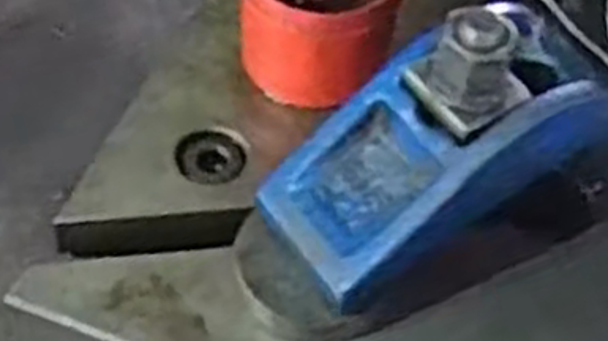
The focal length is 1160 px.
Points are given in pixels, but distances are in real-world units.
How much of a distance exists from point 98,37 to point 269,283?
4.354ft

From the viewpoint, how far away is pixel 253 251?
0.503m

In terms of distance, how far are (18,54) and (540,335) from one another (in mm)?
1373

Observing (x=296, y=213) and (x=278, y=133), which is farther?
(x=278, y=133)

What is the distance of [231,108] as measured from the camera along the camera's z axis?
0.586 meters

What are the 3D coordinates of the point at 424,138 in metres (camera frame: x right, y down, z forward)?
(0.050, -0.014, 0.485)

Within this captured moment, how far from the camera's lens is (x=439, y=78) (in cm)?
47.0

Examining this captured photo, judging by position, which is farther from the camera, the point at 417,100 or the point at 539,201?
the point at 539,201

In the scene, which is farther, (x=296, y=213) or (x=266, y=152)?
(x=266, y=152)

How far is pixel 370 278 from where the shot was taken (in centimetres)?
47.9

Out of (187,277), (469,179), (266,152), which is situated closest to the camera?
(469,179)

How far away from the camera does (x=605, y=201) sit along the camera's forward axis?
1.809 ft

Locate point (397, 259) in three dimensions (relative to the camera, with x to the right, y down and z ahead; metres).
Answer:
(0.038, 0.036, 0.472)

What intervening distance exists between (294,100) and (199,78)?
0.052 metres

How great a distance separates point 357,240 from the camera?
48.5 centimetres

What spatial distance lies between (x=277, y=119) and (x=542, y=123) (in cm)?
15.5

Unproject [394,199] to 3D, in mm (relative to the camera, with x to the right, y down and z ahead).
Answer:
(38, 12, 487)

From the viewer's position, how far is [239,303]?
0.514m

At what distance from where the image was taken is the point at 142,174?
549 millimetres

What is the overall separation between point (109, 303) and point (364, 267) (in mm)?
113

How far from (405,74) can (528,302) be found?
0.376ft

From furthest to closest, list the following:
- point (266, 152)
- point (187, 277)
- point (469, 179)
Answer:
point (266, 152) > point (187, 277) > point (469, 179)

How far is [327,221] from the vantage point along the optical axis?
0.493 metres
